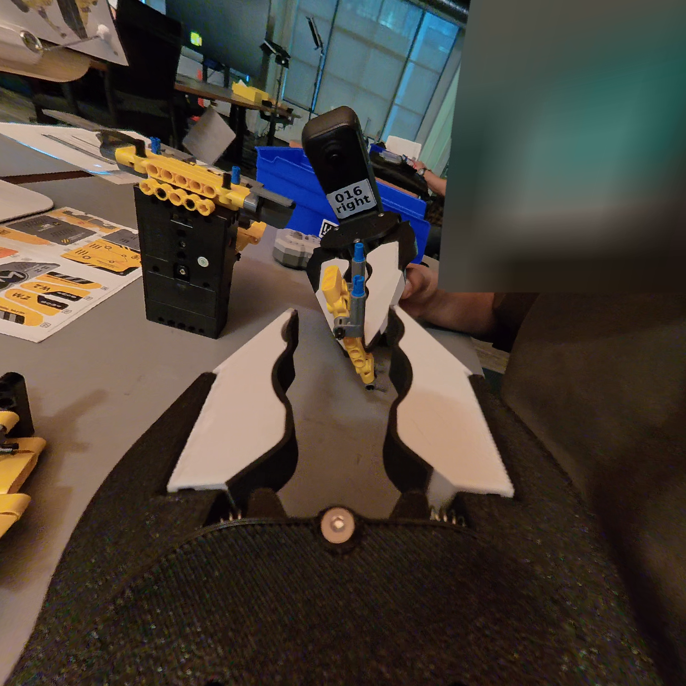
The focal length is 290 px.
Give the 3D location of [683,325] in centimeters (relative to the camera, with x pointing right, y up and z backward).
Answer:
(20.9, 1.1, -17.7)

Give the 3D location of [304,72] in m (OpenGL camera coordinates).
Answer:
(-0.638, 4.492, -4.783)

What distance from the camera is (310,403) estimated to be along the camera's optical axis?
22.6 cm

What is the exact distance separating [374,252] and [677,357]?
0.200 meters

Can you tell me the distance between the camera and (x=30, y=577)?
113 millimetres

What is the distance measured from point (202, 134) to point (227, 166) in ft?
1.965

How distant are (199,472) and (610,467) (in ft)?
0.809

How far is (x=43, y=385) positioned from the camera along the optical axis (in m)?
0.169

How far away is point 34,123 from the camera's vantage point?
2.367 m

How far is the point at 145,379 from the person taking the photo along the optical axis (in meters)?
0.194

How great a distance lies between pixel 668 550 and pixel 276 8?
676.6 centimetres

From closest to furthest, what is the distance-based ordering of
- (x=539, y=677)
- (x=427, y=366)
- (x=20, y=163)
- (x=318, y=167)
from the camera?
(x=539, y=677)
(x=427, y=366)
(x=318, y=167)
(x=20, y=163)

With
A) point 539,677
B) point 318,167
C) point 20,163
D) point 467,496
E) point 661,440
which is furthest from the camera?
point 20,163

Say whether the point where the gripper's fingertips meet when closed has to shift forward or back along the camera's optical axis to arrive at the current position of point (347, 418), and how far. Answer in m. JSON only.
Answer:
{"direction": "forward", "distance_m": 0.075}

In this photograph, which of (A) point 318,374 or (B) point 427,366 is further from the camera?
(A) point 318,374

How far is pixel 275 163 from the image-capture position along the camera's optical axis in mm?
421

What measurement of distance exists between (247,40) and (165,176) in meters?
5.520

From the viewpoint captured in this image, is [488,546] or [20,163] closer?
[488,546]

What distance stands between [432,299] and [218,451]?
30.1 cm

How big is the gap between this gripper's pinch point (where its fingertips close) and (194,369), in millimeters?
131

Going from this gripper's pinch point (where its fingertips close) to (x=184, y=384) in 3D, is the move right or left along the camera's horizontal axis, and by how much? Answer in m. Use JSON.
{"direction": "left", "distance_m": 0.111}

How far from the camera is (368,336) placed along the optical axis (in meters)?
0.171

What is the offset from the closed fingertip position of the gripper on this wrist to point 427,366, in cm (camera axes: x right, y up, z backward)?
(2.9, -2.2, 5.5)

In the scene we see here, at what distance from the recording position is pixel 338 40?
4.654 meters

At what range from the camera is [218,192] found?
0.171 metres

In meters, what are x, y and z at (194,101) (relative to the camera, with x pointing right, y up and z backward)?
(-1.180, 1.921, -2.288)

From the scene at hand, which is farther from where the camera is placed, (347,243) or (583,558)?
(347,243)
